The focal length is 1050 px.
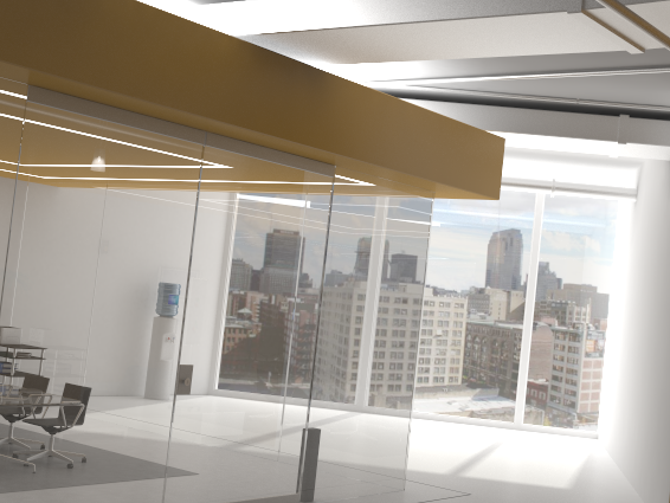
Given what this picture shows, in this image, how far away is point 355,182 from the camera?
10.5 meters

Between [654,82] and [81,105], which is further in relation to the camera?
[654,82]

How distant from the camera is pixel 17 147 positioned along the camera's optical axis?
24.8 feet

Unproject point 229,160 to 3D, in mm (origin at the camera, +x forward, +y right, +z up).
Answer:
(9140, -908, 787)

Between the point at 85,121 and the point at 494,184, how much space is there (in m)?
5.10

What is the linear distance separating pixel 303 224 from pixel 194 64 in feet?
7.56

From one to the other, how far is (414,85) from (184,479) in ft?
17.4

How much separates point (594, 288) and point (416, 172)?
29.7 feet

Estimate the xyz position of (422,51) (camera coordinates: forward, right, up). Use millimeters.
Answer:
(8343, 695, 1596)

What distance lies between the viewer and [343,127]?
9511 mm

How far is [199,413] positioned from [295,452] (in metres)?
1.36

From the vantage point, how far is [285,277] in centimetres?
978

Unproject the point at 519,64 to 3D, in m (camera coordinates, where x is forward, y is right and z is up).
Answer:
(10.33, 1.83, 1.86)

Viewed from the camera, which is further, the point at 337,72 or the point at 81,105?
the point at 337,72

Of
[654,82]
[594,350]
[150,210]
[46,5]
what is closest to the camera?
[46,5]

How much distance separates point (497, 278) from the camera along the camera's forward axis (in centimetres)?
1877

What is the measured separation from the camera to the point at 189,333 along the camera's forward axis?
29.2 ft

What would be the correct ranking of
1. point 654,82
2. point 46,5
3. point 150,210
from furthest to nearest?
1. point 654,82
2. point 150,210
3. point 46,5

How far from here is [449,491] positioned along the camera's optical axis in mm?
11591

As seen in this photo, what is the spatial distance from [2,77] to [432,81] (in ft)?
17.1

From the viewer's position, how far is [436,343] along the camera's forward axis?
1887 centimetres

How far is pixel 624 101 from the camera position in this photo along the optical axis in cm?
1143

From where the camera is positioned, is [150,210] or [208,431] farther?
[208,431]
